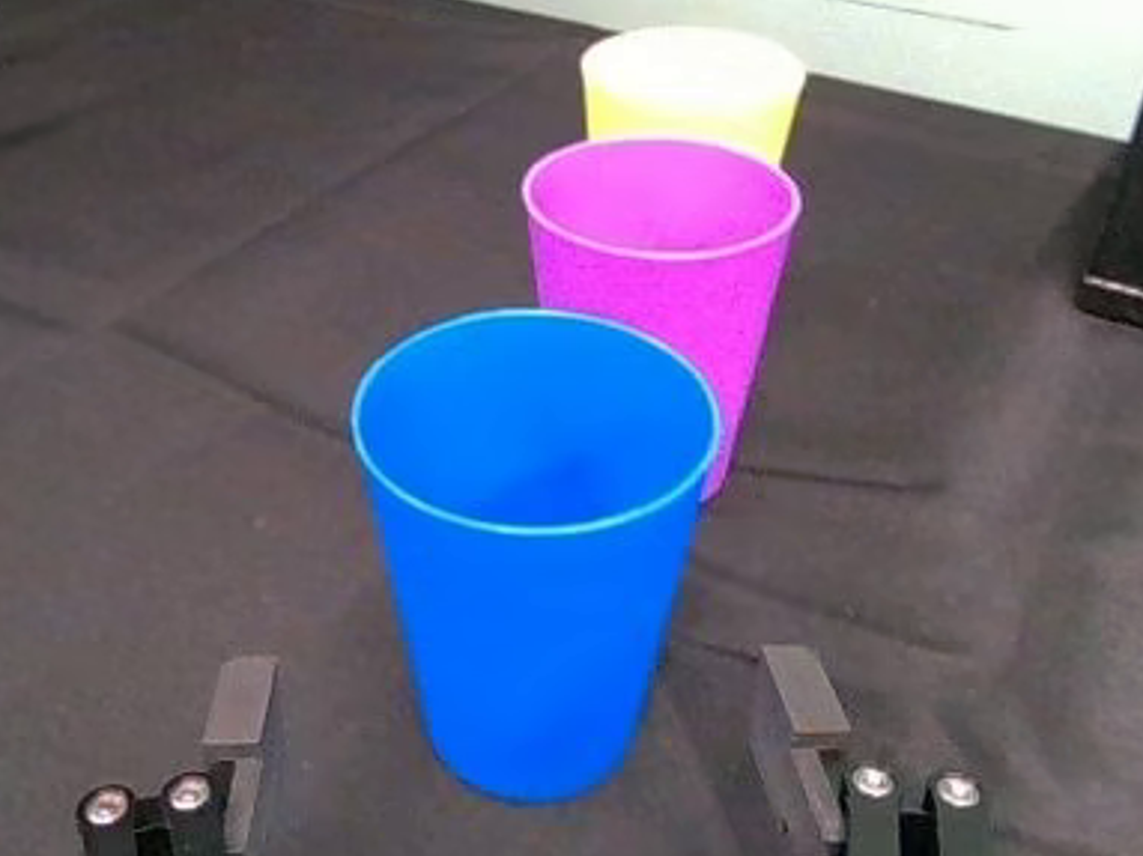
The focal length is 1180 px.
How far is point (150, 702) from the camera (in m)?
0.253
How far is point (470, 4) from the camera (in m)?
0.647
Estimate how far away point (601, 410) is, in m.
0.235
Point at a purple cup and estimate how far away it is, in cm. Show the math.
Pixel: (664, 293)
Opposite edges: (537, 270), (767, 333)
Apparent size = √((767 − 537)² + (333 − 270)²) = 238 px
True size ≈ 5.5 cm
Distance from the camera = focal length × true size ÷ apparent size = 1180 × 5.5 ÷ 238 = 27.3 cm
